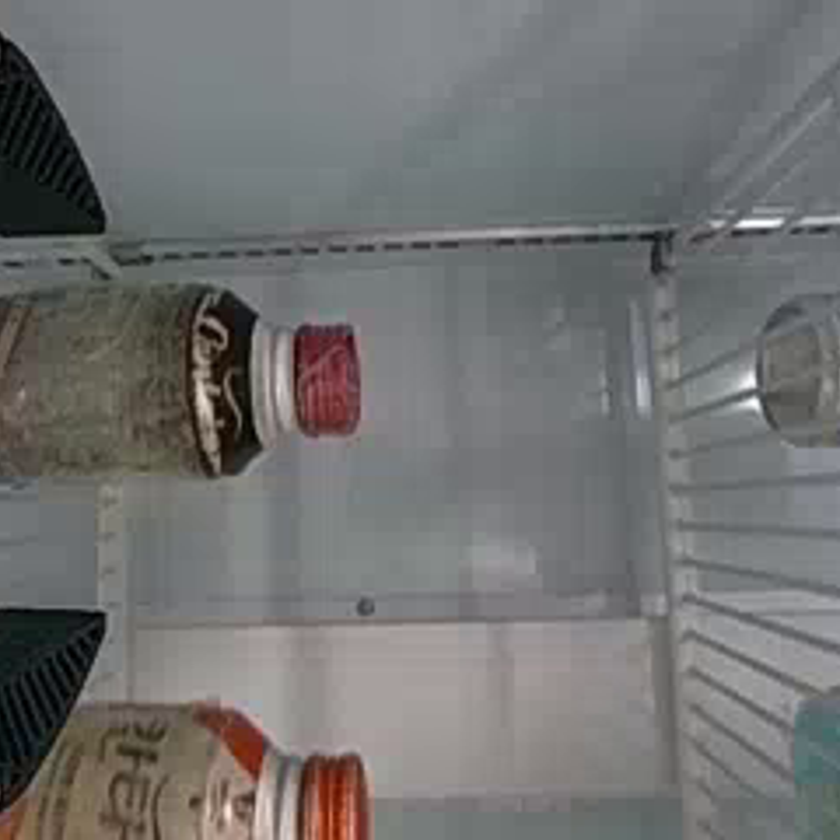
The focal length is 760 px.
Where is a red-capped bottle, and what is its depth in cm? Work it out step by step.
Pixel: (117, 379)
Edges: (152, 284), (155, 469)
Span in pixels = sqrt((155 - 152)^2 + (469 - 284)^2) = 185 px
Real span: about 5.9 cm
Distance from the camera = focal length * real span / span in pixels = 760 * 5.9 / 185 = 24.2 cm
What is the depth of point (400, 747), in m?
0.369
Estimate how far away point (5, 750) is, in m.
0.130
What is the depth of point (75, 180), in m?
0.161
